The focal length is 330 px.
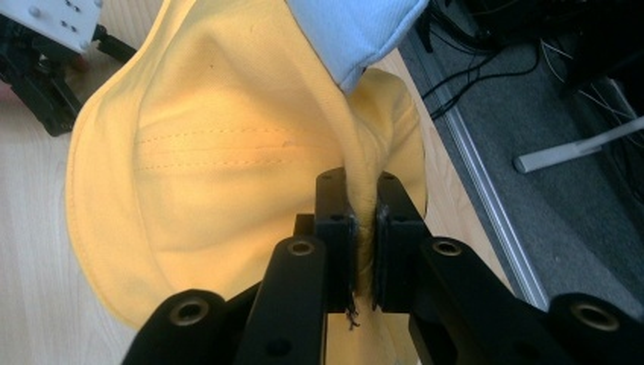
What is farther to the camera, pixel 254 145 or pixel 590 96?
pixel 590 96

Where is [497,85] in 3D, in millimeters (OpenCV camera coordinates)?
(796, -435, 1486)

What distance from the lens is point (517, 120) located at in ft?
4.751

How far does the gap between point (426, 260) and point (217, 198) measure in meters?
0.112

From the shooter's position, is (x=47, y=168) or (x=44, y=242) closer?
(x=44, y=242)

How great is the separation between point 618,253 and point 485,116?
790mm

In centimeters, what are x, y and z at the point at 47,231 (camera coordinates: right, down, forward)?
(-27.1, 4.9, 32.4)

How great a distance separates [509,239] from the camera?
1239 mm

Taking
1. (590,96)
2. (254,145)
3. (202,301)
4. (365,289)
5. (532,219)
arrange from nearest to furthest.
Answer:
(202,301)
(365,289)
(254,145)
(532,219)
(590,96)

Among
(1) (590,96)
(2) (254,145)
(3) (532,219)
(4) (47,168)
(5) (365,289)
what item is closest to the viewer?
(5) (365,289)

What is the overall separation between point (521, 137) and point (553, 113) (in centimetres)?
27.0

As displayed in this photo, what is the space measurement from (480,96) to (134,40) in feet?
4.577

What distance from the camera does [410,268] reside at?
7.9 cm

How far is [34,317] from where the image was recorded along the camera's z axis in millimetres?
301

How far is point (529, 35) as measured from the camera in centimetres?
158.7

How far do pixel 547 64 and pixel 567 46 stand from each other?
0.181 metres

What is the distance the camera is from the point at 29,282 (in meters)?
0.308

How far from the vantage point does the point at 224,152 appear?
15.4 centimetres

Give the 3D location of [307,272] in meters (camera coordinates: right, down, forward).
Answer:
(-0.003, 0.018, 0.065)

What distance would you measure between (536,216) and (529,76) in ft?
2.307

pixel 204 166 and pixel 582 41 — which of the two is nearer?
pixel 204 166

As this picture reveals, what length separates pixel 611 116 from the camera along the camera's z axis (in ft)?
5.327

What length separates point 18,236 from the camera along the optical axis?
0.317 meters
